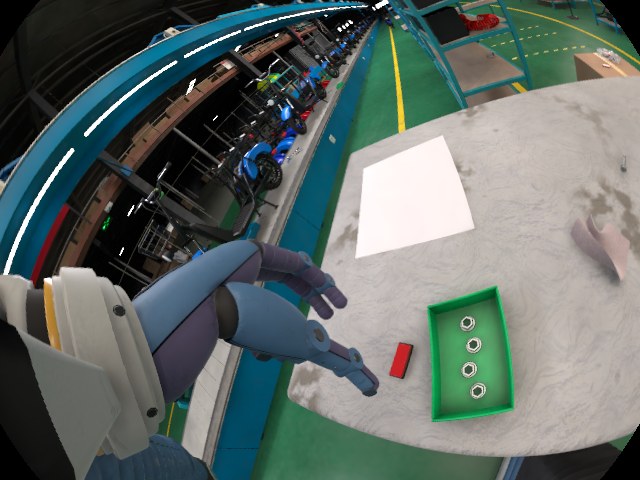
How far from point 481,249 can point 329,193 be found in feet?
6.756

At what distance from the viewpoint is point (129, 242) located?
992.8cm

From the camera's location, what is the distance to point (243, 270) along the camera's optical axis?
102 millimetres

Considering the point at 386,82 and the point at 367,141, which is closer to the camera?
the point at 367,141

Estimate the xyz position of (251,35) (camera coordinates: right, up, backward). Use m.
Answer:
(-1.182, 3.527, -2.550)

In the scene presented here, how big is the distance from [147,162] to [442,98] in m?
7.300

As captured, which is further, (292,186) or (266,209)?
(266,209)

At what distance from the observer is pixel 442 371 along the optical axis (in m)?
0.256

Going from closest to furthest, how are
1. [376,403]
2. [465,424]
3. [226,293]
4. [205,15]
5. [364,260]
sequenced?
[226,293], [465,424], [376,403], [364,260], [205,15]

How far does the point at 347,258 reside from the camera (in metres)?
0.524

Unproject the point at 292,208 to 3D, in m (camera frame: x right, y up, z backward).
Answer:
(-0.236, 0.271, -1.888)

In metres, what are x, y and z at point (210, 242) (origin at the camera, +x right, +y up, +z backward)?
(-2.756, -0.063, -5.138)

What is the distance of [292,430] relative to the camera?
1.166 metres

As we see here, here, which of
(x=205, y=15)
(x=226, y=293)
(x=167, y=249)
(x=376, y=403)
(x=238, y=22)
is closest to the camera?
(x=226, y=293)

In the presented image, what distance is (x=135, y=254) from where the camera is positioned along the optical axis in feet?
46.594

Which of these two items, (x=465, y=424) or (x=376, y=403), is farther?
(x=376, y=403)

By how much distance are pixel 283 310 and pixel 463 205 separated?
0.422m

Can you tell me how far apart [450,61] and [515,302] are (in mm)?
2446

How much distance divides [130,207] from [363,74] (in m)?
7.547

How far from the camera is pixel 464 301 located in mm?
266

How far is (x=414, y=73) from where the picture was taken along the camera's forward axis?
269.0 centimetres

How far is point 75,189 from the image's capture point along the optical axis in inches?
297.38

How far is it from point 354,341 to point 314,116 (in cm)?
333.6
